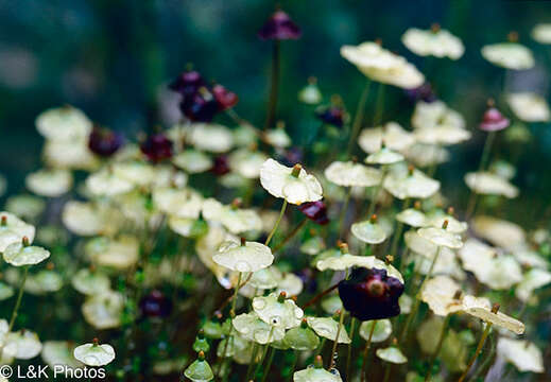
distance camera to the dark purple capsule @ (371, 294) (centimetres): 12.4
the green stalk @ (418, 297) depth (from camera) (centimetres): 14.2
